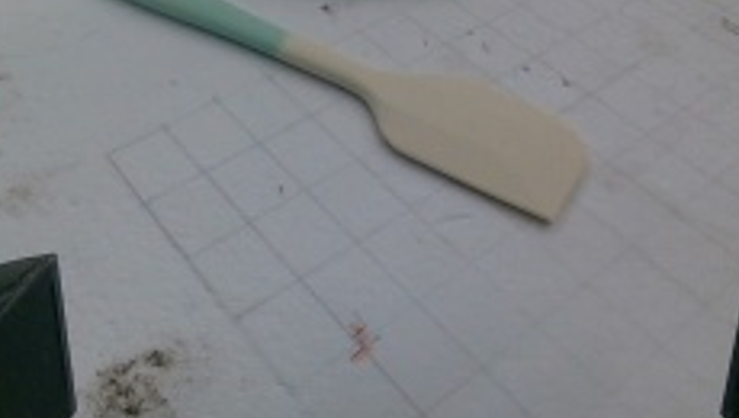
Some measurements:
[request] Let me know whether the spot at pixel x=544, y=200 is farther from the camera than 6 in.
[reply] Yep.
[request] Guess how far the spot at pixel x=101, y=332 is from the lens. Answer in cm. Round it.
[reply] Close to 17 cm.
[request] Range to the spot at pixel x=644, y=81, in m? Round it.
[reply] 0.24 m from the camera.
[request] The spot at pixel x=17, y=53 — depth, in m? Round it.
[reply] Its depth is about 0.23 m.
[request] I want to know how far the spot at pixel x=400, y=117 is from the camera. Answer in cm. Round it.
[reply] Maybe 22 cm.
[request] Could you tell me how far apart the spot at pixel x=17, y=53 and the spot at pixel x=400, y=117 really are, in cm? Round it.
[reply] 13 cm
